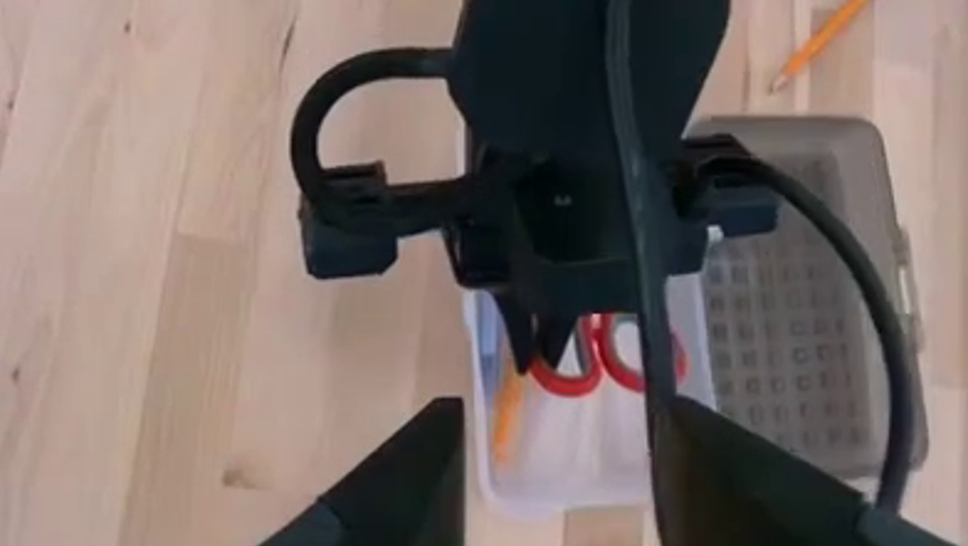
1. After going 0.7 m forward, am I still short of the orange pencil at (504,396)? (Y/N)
N.
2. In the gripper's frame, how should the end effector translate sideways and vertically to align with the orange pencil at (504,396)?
0.010 m to the right, 0.150 m down.
